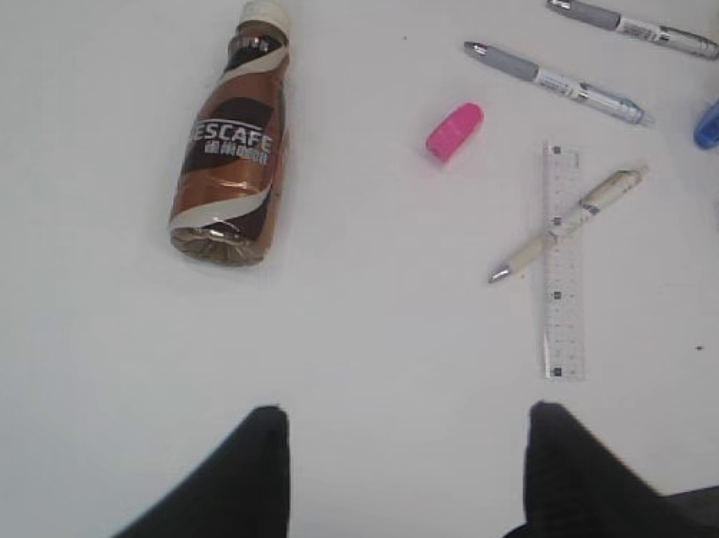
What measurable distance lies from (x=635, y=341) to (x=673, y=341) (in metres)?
0.028

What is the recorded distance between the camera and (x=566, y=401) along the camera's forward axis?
0.443 metres

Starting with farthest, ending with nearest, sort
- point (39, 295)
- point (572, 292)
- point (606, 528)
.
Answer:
point (572, 292) > point (39, 295) > point (606, 528)

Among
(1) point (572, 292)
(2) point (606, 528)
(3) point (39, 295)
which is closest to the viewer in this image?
(2) point (606, 528)

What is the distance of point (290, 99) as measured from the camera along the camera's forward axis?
47.2 cm

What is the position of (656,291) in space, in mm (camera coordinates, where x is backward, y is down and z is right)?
(-472, 15, 202)

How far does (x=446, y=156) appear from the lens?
0.453 m

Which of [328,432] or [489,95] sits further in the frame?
[489,95]

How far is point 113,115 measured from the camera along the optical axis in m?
0.452

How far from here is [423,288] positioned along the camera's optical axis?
44.9 cm

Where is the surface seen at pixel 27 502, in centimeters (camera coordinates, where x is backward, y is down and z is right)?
(-38.8, 12.5, -17.6)

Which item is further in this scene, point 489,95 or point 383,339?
point 489,95

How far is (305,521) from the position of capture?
15.92 inches

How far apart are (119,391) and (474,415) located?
0.209m

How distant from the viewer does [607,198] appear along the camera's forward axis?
1.560 ft

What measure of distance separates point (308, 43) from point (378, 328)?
0.202 metres

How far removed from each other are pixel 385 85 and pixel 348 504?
10.80 inches

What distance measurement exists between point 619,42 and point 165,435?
419 mm

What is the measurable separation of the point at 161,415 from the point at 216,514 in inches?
13.47

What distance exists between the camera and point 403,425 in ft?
1.395

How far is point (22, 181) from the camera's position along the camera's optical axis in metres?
0.433

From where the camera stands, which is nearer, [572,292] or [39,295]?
[39,295]

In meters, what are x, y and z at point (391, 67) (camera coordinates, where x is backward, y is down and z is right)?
(-0.489, -0.140, 0.023)
